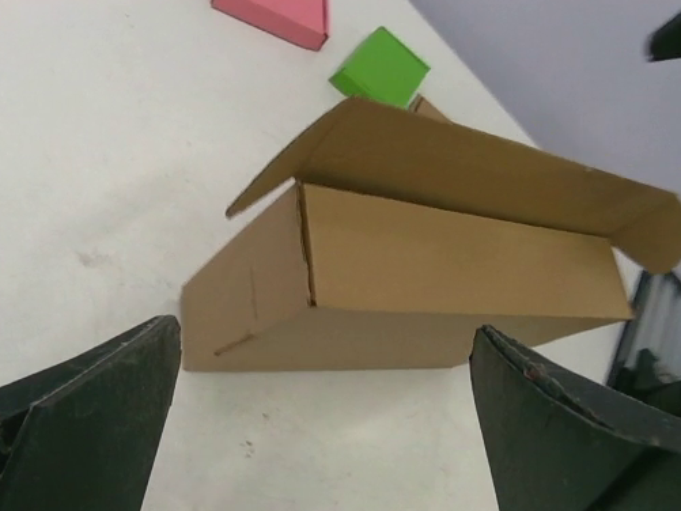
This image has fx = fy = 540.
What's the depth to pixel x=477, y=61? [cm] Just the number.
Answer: 84.2
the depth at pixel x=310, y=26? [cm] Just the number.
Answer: 59.1
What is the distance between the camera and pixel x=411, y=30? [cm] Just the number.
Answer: 75.2
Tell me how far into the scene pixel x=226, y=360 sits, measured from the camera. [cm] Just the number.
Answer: 33.8
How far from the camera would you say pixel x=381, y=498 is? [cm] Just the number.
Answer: 40.6
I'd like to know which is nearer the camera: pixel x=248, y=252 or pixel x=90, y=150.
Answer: pixel x=248, y=252
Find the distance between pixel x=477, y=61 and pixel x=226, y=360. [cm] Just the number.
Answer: 68.9
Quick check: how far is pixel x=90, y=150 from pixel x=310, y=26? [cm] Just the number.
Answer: 29.3
